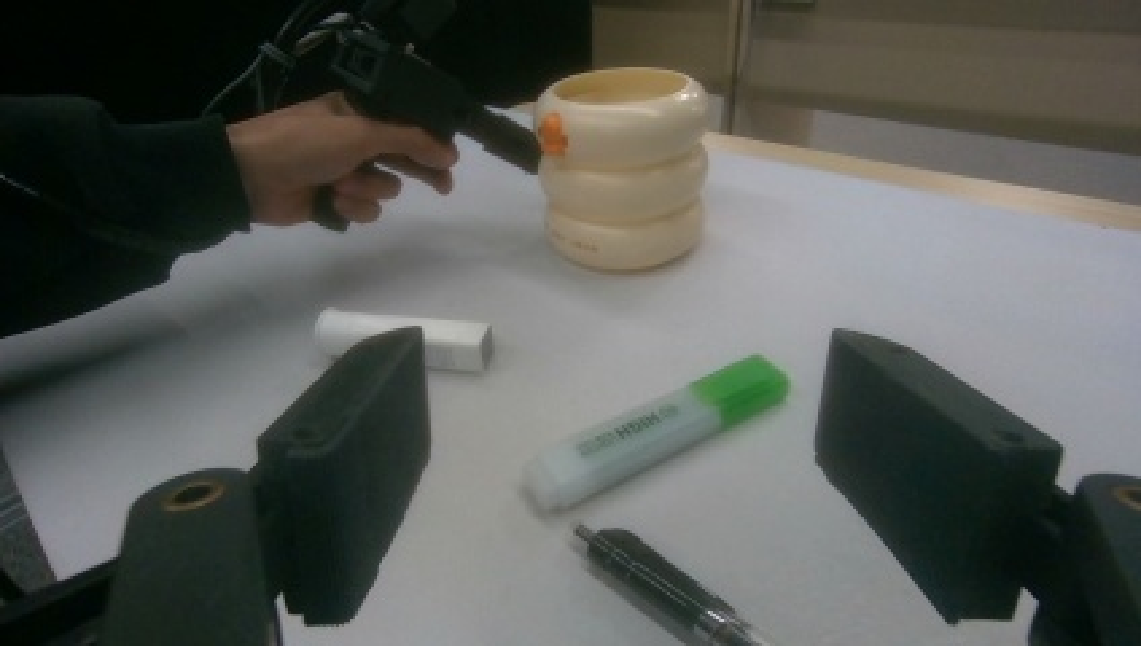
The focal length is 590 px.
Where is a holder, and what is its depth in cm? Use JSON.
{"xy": [620, 168], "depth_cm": 31.4}
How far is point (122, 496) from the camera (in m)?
0.245
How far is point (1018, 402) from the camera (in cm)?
24.7
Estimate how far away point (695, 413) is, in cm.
24.0
